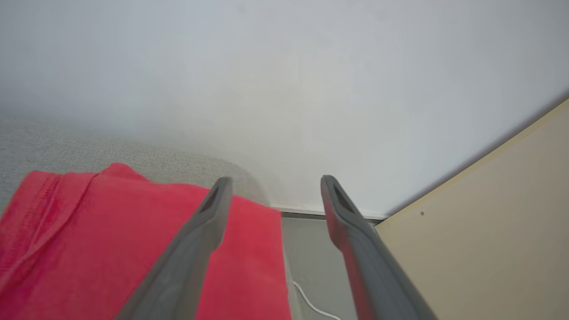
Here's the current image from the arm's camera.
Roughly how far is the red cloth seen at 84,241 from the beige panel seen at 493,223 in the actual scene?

32.9 in

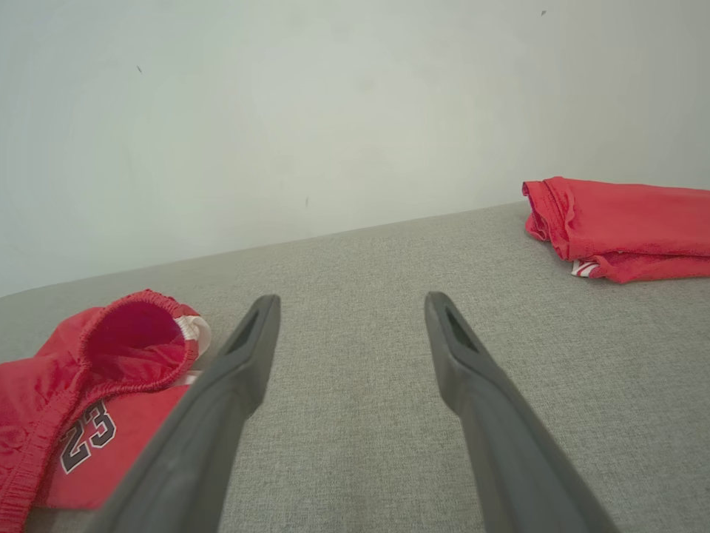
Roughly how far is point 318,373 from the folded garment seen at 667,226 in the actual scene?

12.0 in

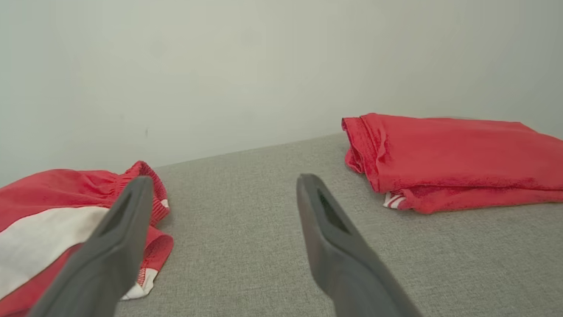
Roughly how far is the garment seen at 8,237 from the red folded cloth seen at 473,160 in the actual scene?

15.0 in

